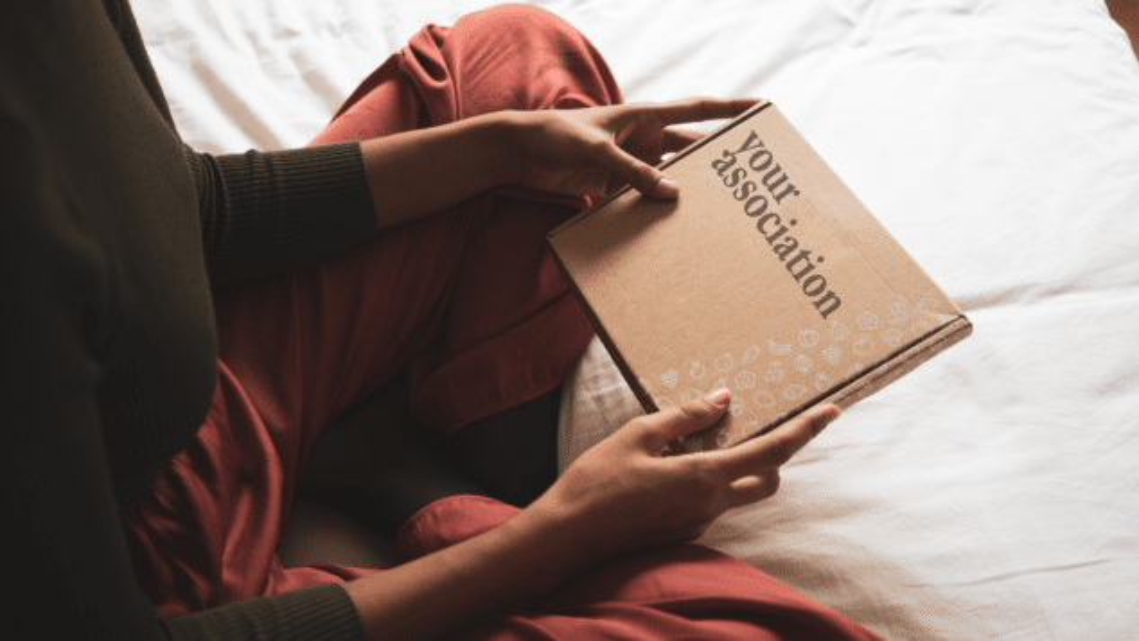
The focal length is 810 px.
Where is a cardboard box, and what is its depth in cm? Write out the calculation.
Pixel: (751, 282)
Edge pixels: (550, 239), (971, 329)
Apparent span = √((971 − 550)² + (329 − 239)²) = 431 px
True span ≈ 26.0 cm
Distance from the camera = focal length × true span ÷ apparent span = 810 × 26.0 ÷ 431 = 48.9 cm
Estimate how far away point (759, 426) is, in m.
0.453
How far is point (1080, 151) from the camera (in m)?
0.607
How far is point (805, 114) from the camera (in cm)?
68.2
